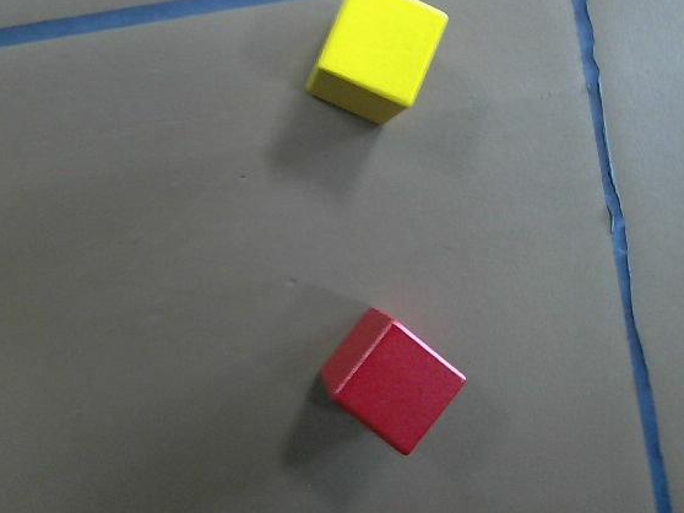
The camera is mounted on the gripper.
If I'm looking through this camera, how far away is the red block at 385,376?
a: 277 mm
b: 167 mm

a: 277 mm

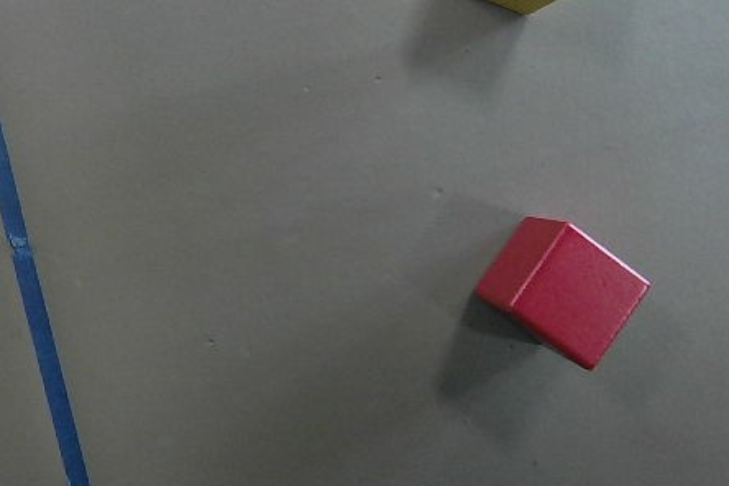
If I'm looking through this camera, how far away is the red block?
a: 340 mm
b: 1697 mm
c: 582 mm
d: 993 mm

a: 340 mm

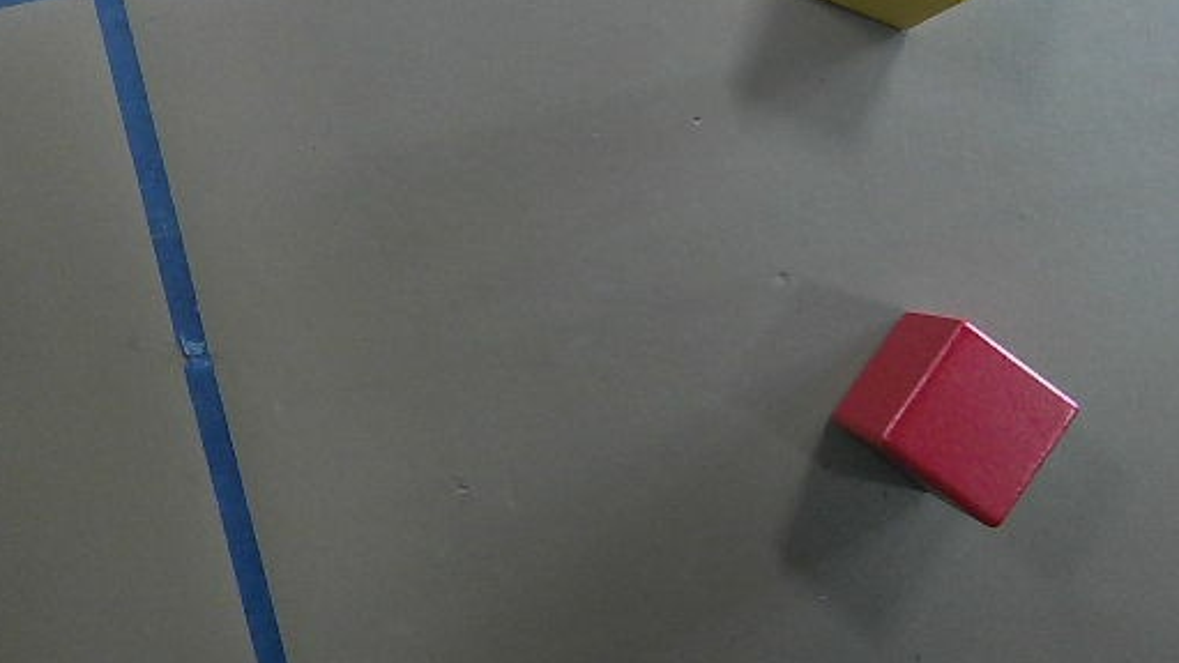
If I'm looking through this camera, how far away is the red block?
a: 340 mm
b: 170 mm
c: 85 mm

a: 340 mm

